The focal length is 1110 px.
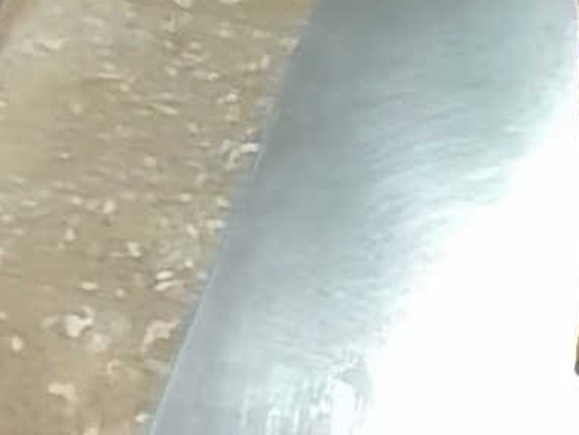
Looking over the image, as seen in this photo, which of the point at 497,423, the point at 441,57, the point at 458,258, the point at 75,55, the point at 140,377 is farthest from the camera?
the point at 75,55

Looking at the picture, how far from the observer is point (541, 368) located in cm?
56.7

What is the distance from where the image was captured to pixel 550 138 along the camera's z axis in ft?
2.105

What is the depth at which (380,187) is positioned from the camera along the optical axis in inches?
24.73

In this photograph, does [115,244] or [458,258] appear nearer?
[458,258]

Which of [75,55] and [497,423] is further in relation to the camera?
[75,55]

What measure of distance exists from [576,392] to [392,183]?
156 millimetres

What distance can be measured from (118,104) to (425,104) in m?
0.979

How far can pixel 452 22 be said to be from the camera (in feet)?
2.285

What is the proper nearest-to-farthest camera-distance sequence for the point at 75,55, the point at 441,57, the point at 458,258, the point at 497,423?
1. the point at 497,423
2. the point at 458,258
3. the point at 441,57
4. the point at 75,55

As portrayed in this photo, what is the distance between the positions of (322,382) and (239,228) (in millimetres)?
100

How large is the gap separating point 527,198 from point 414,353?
117mm

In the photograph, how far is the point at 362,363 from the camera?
570 mm

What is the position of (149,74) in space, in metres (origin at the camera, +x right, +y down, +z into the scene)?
(-0.199, -0.205, 1.602)

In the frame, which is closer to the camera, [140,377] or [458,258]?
[458,258]

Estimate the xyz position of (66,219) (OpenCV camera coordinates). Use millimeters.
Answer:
(-290, 2, 1481)

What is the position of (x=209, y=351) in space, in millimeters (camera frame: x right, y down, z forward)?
(-41, 68, 577)

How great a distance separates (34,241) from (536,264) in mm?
983

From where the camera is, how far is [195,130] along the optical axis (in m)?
1.559

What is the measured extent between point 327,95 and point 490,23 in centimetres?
12.4

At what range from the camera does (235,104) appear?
158.1cm

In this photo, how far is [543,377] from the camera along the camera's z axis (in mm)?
565

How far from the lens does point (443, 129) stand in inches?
25.54
